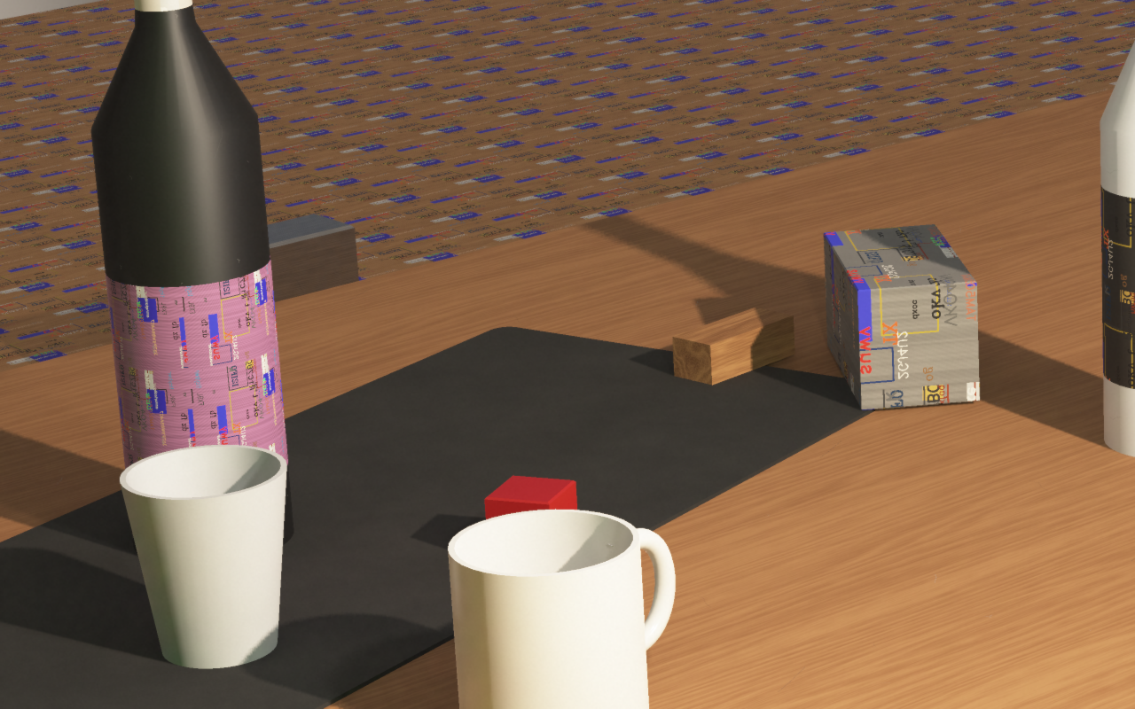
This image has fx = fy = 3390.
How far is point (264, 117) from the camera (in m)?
5.659
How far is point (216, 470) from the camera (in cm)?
170.8
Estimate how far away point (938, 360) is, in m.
1.992
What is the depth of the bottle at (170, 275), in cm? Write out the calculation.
Real span ≈ 8.7 cm
Opposite edges: (107, 281), (271, 267)
Apparent span = sqrt((271 - 107)^2 + (281 - 267)^2) = 165 px
Distance from the camera = focal length * real span / apparent span = 3390 * 8.7 / 165 = 178.7 cm
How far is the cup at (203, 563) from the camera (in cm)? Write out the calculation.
Real span ≈ 11.5 cm
Opposite edges: (203, 446), (203, 667)
Apparent span = 667 - 446 = 221 px
Distance from the camera = focal length * real span / apparent span = 3390 * 11.5 / 221 = 176.4 cm
